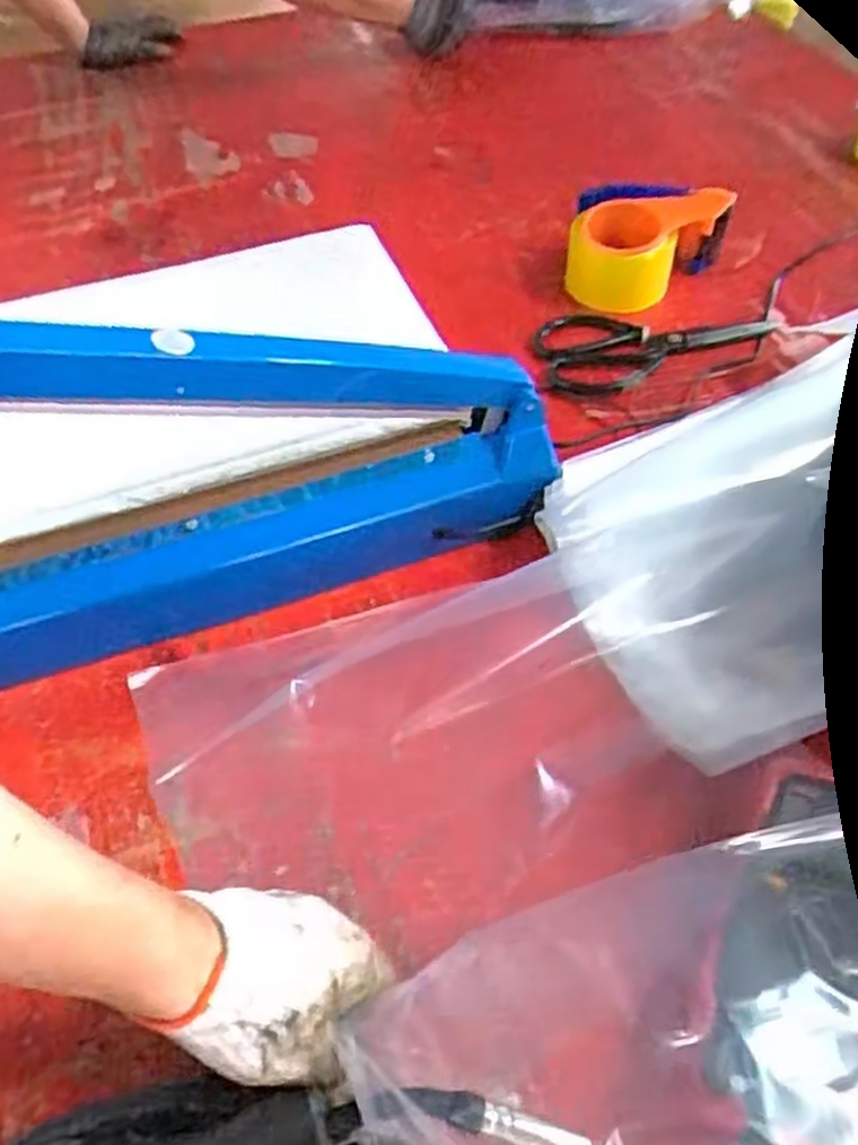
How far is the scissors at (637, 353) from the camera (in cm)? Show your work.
Edges: (532, 336), (768, 335)
Real span parallel to the image plane: about 21.9 cm
Span in pixels = sqrt((768 - 532)^2 + (336 - 335)^2) = 236 px
Focal length: about 900 px
Distance from the camera = focal length * real span / span in pixels = 900 * 21.9 / 236 = 83.5 cm
